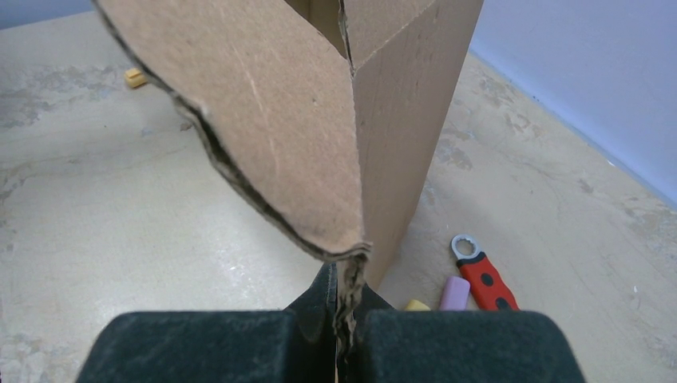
How far is the spot at pixel column 572, row 176 from me, looking through this camera? A rough figure will do. Reply in plain English. -> The spot at pixel column 572, row 176 is at a depth of 454 millimeters.
Depth estimate for the spot at pixel column 290, row 121, please. A rough figure will do. Reply in plain English. -> Relative to the camera, the spot at pixel column 290, row 121 sits at a depth of 77 millimeters.
is the spot at pixel column 468, row 232 nearer to camera compared to the spot at pixel column 563, row 81 -> yes
The spot at pixel column 472, row 161 — depth? A rough figure will do. Reply in plain English. -> Seen from the camera, the spot at pixel column 472, row 161 lies at a depth of 457 millimeters.
